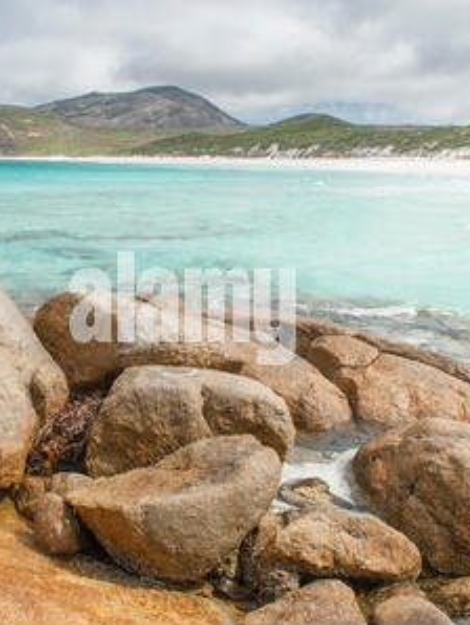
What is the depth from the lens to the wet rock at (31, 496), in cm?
429.3
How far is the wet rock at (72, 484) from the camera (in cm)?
413.5
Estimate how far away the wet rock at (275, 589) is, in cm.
337.7
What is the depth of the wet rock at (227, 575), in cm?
353.5
